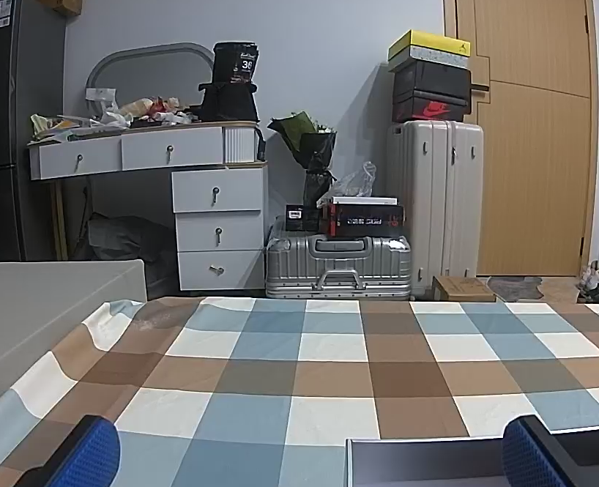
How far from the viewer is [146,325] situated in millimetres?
468

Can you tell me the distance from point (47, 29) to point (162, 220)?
112.1 cm

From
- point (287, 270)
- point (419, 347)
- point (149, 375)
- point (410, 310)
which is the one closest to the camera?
point (149, 375)

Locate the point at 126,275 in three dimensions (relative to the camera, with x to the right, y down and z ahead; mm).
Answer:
(-216, 37, 533)

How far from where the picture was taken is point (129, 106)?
5.479 ft

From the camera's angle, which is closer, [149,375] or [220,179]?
[149,375]

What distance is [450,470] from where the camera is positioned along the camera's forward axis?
0.180 metres

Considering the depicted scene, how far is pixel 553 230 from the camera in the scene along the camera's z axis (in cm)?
216.4

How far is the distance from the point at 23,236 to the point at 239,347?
1.645 meters

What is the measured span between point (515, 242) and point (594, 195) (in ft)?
1.873

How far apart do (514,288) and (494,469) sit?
2.053m

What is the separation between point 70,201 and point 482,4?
225.0 cm

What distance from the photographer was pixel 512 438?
0.094 metres

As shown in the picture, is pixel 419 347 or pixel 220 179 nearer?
pixel 419 347

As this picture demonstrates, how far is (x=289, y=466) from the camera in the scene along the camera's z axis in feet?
0.830

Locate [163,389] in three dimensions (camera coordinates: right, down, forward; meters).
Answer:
(-0.112, 0.118, 0.344)

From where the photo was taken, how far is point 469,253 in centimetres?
165.6

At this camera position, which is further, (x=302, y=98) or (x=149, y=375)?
(x=302, y=98)

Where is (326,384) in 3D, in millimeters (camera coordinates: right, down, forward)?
(22, 114, 354)

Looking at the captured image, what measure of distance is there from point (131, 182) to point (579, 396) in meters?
2.045

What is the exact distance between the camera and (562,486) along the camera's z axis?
6.8cm

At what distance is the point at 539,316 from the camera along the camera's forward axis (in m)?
0.496

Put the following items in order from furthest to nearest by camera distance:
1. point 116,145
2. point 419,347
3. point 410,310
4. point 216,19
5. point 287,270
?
1. point 216,19
2. point 116,145
3. point 287,270
4. point 410,310
5. point 419,347
